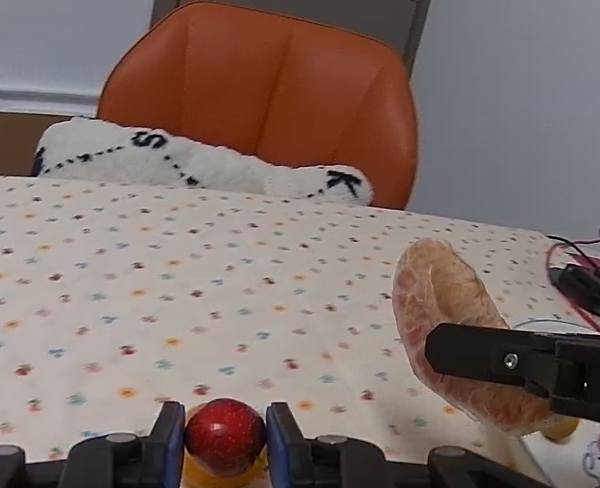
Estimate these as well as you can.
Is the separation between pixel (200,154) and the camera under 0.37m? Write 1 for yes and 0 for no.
0
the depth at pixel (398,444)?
0.255m
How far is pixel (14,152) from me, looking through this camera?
1.435m
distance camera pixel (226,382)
0.266m
